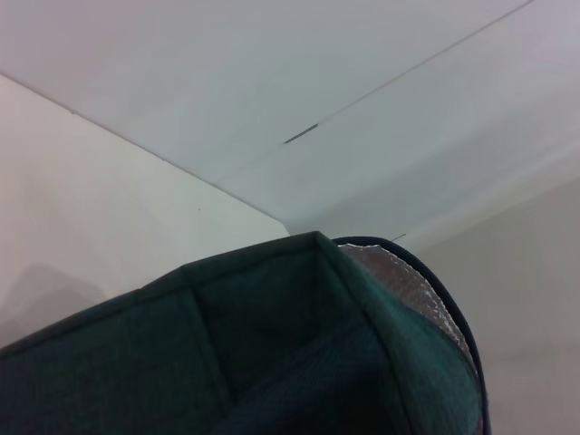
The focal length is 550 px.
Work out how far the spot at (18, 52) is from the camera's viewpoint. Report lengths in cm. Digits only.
35.9
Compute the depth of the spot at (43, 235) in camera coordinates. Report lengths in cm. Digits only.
32.8
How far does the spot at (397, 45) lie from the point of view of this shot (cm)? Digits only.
52.5
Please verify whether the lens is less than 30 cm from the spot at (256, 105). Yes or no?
No
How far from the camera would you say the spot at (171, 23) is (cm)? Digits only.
38.8
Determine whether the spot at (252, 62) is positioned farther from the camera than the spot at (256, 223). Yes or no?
No
